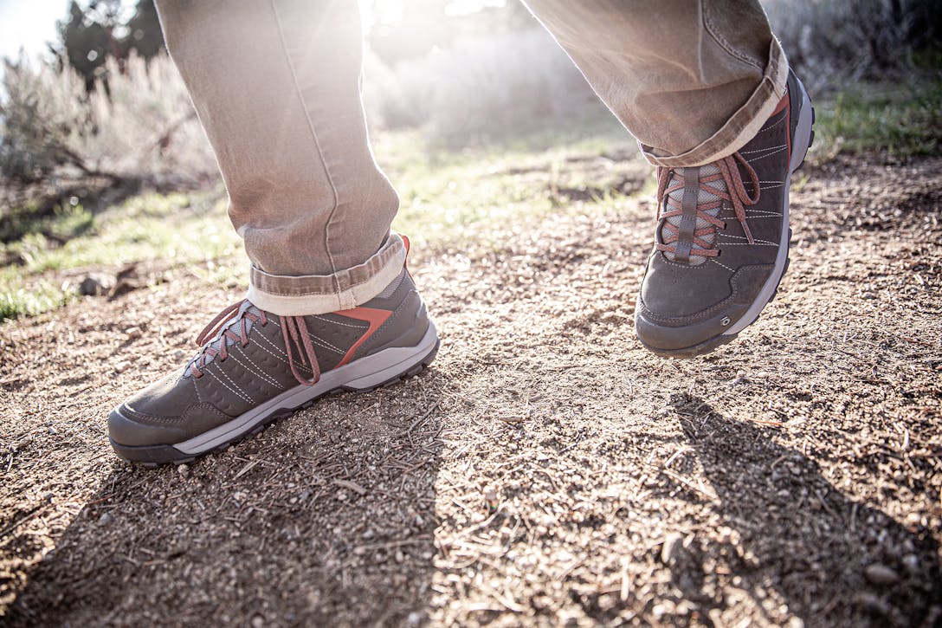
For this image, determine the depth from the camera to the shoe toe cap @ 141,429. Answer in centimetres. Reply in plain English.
From the viewpoint of this photo, the shoe toe cap @ 141,429 is 54.2 cm away.
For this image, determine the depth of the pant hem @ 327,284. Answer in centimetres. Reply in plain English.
From the viewpoint of this photo, the pant hem @ 327,284 is 55.0 cm away.
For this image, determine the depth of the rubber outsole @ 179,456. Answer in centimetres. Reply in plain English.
From the viewpoint of this photo, the rubber outsole @ 179,456 is 55.0 cm away.
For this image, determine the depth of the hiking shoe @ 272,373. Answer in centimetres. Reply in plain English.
From the viewpoint of this photo, the hiking shoe @ 272,373 is 57.8 cm away.
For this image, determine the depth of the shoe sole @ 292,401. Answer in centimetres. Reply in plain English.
From the viewpoint of this photo, the shoe sole @ 292,401 is 59.0 cm away.
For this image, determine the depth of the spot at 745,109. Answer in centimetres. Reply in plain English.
From the viewpoint of this photo, the spot at 745,109 is 52.7 cm away.
